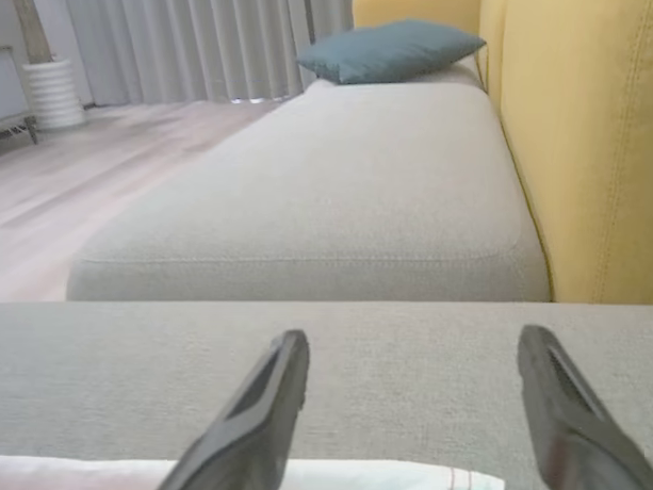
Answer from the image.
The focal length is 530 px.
**Question:** From the camera, how far is the spot at pixel (91, 45)? A rough figure will do.
**Answer:** 399 cm

**Question:** From the camera, how far is the spot at pixel (587, 47)? A rough figure will do.
**Answer:** 46 cm

**Question:** From the camera, how far is the spot at pixel (360, 72)? A rough figure will do.
**Answer:** 156 cm

**Question:** From the camera, how far is the spot at pixel (78, 456)? A rough figure will do.
**Answer:** 26 cm

**Question:** From the camera, how far is the spot at pixel (56, 192)? A rough figure will do.
**Answer:** 217 cm

